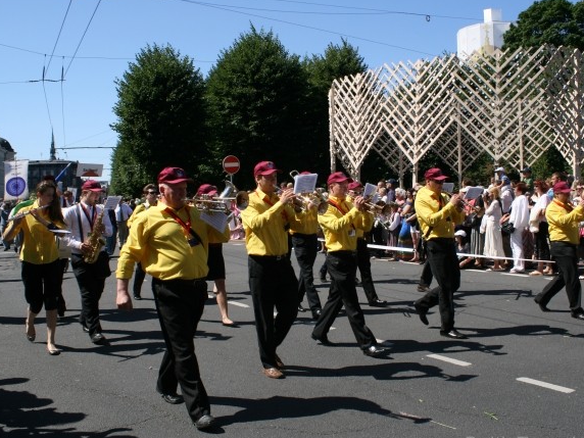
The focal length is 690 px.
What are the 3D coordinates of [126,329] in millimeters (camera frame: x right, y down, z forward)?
(-2193, 1458, 9260)

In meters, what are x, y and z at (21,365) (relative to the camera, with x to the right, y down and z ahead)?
(-2.83, 1.53, 7.39)

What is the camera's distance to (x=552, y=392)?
5.86 m

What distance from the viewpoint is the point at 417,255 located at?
16516 millimetres

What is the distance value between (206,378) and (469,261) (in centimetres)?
970

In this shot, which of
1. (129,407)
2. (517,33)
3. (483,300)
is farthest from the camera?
(517,33)

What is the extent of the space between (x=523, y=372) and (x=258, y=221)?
2.89 meters

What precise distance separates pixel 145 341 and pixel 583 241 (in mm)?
8581

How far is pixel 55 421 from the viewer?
556cm

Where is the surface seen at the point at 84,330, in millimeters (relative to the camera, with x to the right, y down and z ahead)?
(-2676, 1433, 9042)

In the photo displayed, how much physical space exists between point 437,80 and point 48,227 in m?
18.9

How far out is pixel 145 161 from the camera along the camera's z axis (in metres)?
36.4

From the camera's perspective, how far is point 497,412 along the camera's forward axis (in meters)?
5.36

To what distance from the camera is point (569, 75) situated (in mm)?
21515

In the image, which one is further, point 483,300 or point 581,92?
point 581,92

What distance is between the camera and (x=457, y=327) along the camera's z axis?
342 inches

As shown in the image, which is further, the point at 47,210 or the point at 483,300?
the point at 483,300

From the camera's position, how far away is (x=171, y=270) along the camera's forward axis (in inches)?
212

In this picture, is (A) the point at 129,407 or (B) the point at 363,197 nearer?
(A) the point at 129,407

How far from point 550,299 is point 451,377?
4291 millimetres

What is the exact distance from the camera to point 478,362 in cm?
693

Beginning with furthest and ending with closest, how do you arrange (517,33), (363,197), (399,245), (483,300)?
(517,33) → (399,245) → (483,300) → (363,197)

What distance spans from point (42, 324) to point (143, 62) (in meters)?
28.8
